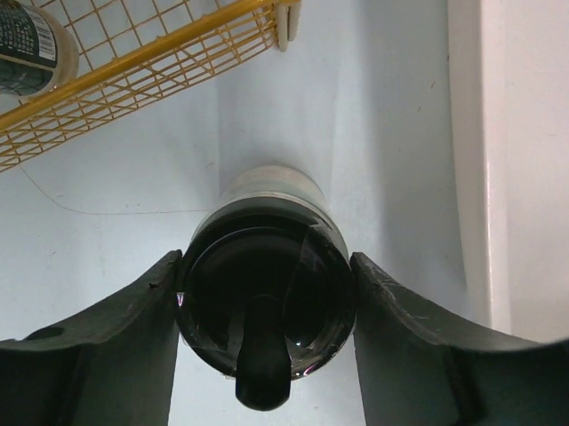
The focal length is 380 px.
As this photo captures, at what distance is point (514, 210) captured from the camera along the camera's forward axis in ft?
0.752

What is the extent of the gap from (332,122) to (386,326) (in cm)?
14.3

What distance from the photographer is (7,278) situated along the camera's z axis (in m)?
0.243

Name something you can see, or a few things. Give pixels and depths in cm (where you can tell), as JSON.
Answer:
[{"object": "white basin", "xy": [473, 177]}, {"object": "spice jar", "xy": [6, 49], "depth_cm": 13.1}, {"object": "desk", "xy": [108, 258], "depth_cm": 23.9}, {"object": "yellow wire rack", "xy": [117, 80]}]

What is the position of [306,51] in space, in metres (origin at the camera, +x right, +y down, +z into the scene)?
(0.012, -0.088, 0.208)

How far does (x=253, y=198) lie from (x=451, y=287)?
170 millimetres

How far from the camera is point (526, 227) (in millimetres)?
232

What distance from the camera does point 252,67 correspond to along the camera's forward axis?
210 millimetres

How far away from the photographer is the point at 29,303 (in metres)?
0.248

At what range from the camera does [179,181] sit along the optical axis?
22.6 cm

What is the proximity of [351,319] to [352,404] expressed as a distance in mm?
177

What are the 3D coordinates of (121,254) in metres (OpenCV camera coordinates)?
(-0.103, 0.026, 0.239)

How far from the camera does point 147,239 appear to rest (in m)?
0.236

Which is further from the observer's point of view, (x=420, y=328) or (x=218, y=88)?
(x=218, y=88)

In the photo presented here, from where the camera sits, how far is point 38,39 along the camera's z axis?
0.147 meters

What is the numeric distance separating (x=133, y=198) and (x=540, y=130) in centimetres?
23.9

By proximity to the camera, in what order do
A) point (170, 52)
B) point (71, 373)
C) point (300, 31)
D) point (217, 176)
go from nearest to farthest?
point (71, 373) → point (170, 52) → point (300, 31) → point (217, 176)
